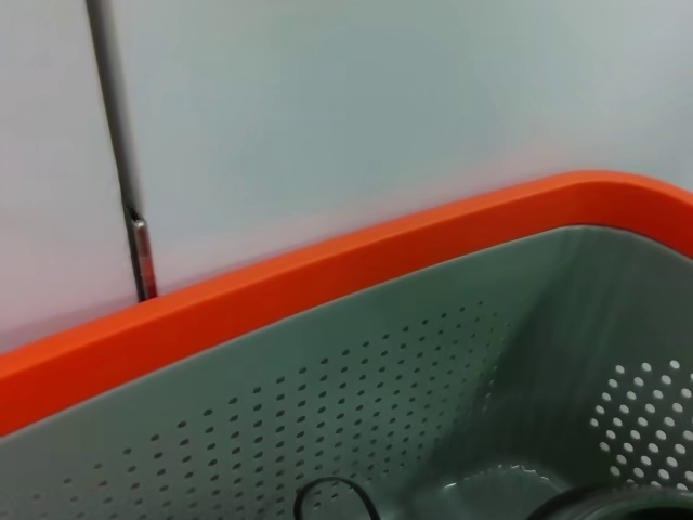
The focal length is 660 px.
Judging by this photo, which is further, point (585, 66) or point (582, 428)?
point (582, 428)

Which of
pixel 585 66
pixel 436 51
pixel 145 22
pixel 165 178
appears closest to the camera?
pixel 145 22

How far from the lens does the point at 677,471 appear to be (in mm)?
323

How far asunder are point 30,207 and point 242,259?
70mm

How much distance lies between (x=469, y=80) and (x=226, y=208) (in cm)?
10.1

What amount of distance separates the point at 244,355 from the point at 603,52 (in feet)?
0.62

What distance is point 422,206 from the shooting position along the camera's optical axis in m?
0.27

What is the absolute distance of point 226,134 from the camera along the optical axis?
0.659 feet

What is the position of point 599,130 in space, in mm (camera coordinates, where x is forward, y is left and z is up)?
(300, -117, 61)

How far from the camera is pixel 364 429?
1.013 feet

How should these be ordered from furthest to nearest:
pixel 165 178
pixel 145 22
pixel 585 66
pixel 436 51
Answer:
1. pixel 585 66
2. pixel 436 51
3. pixel 165 178
4. pixel 145 22

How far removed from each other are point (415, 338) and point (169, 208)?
0.13 m

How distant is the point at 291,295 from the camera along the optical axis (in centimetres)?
23.5

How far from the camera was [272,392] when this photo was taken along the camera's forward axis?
25.8cm

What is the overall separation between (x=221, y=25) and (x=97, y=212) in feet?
0.21

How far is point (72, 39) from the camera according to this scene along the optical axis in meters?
0.17

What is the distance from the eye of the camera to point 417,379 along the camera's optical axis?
310 mm

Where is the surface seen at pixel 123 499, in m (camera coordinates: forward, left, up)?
(0.243, 0.079, -0.086)

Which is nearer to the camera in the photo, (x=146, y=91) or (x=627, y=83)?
(x=146, y=91)

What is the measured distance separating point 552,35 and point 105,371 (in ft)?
0.66

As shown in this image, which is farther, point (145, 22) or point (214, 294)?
point (214, 294)

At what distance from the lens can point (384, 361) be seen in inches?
11.31

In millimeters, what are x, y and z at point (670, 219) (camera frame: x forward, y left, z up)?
(283, -140, 19)
